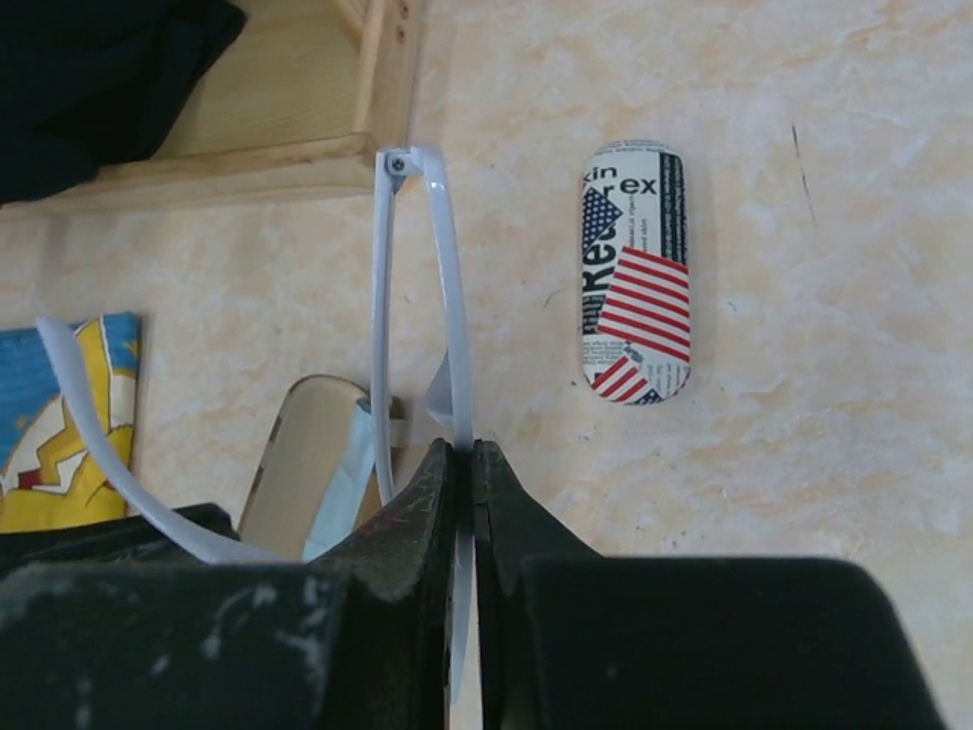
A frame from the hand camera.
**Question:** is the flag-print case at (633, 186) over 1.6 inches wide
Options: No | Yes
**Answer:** Yes

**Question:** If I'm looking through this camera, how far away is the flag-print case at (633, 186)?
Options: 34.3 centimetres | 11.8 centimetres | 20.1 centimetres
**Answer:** 34.3 centimetres

